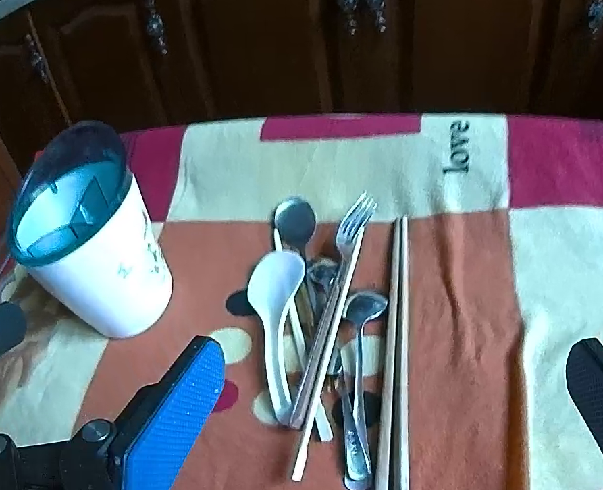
Not the pixel distance, the real one: how far is the point at <169, 104> from the point at <59, 268>?
719 millimeters
Tell me the distance from the camera to the point at <64, 405>.
296 millimeters
How far into the scene is the point at <398, 304>, counting from the camera?
305 millimeters
ok so the point at <487, 423> and the point at <169, 104>, which one is further away from the camera in this shot
The point at <169, 104>
If I'm looking through this camera, how far away is the point at <59, 268>?
251 millimeters
how far between the point at <487, 423> and the point at <398, 304>
112 millimeters
What is the depth value of the point at <321, 464>?
238 millimeters
